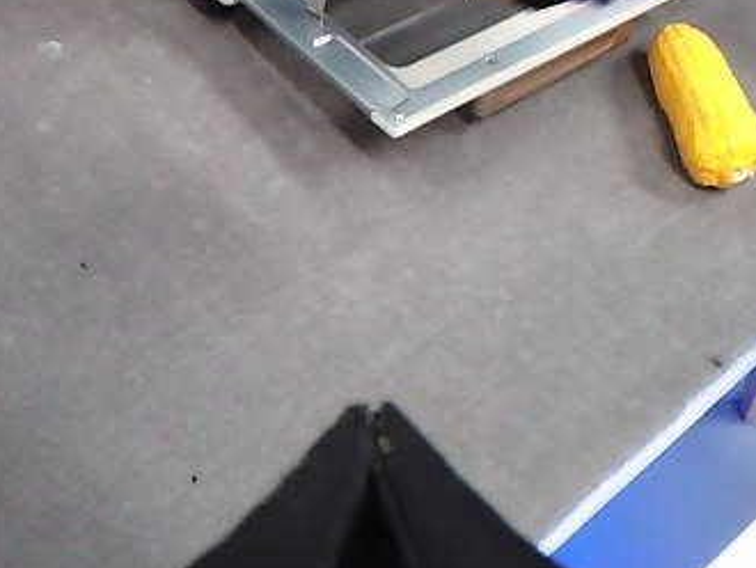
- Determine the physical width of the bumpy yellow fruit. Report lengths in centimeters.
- 4.4 centimeters
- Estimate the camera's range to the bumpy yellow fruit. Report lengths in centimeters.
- 59.7 centimeters
